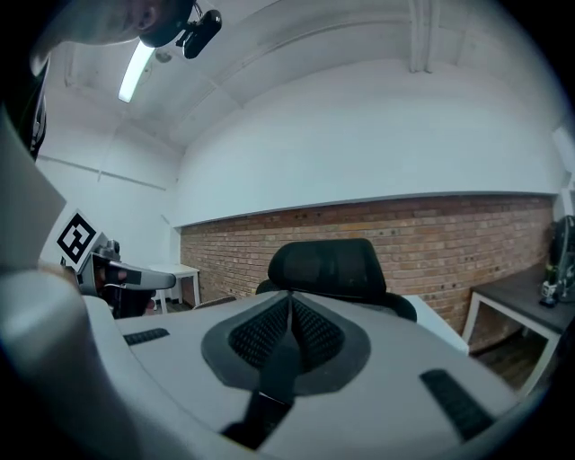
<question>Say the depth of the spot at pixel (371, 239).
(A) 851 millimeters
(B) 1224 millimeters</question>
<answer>(A) 851 millimeters</answer>
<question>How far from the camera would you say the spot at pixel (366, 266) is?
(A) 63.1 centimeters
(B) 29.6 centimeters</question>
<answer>(B) 29.6 centimeters</answer>
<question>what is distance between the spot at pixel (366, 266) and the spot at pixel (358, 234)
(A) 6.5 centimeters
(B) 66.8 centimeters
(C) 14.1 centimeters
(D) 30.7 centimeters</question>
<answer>(B) 66.8 centimeters</answer>
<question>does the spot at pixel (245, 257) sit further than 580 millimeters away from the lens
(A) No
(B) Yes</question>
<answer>(B) Yes</answer>
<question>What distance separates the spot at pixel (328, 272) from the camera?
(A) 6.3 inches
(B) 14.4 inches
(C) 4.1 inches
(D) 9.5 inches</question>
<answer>(B) 14.4 inches</answer>
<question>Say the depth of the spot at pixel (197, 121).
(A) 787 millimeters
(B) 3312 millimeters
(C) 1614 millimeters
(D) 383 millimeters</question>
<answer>(C) 1614 millimeters</answer>
